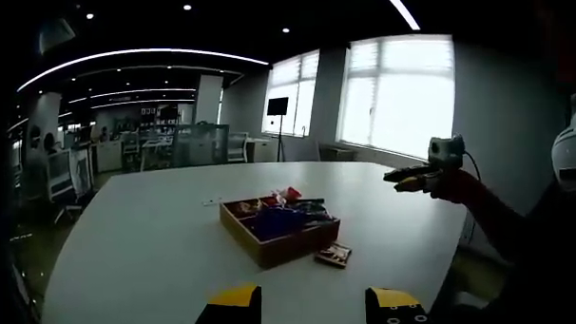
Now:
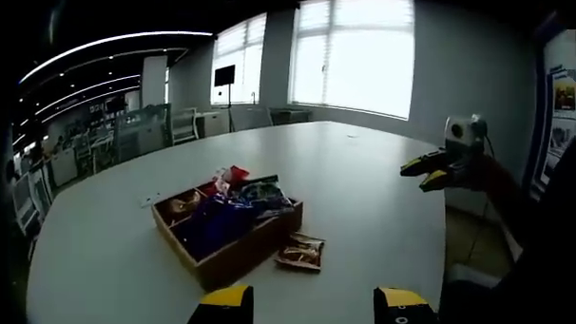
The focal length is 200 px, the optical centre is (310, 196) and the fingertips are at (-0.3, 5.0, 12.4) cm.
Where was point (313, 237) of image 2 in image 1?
[344, 246]
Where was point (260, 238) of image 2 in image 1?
[306, 238]
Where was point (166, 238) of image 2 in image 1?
[229, 228]
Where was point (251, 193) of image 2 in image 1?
[302, 208]
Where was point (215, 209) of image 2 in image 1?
[276, 212]
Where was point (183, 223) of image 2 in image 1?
[250, 219]
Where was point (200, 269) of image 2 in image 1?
[262, 247]
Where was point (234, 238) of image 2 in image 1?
[289, 233]
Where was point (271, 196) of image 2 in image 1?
[318, 212]
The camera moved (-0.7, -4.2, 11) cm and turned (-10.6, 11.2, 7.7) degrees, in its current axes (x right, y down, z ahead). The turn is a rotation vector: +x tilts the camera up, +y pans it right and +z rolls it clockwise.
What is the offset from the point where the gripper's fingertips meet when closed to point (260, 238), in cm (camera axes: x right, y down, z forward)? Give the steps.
Same point in image 1: (306, 238)
Lens distortion: small
With the camera's turn undone = (306, 238) rotated by (10.6, -11.2, -7.7) degrees = (270, 204)
Disparity in y = 204 - 238 = -34 px
Pixels from centre = 204 - 196 = 8 px
Depth = (focal length * move down - pixels from centre * move ahead) / disparity = (200 * (-4.2) - 8 * 11) / (-34) = (-840 - 88) / (-34) = -928 / (-34) = 27.3 cm
Right of the camera ~ -7.0 cm
Down from the camera ~ 5.9 cm
From the fingertips = (right, down, depth) - fingertips = (-7.0, 5.9, 27.3) - (-0.3, 5.0, 12.4) = (-6.7, 0.9, 14.9) cm
Between the fingers? no
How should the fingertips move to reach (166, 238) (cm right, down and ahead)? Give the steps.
Same point in image 1: (229, 228)
Lens distortion: too large to triangulate
Depth by eye ~ 25.3 cm
Right of the camera ~ -22.9 cm
Down from the camera ~ 6.8 cm
From the fingertips = (right, down, depth) - fingertips = (-22.9, 6.8, 25.3) - (-0.3, 5.0, 12.4) = (-22.6, 1.8, 12.9) cm
Between the fingers? no
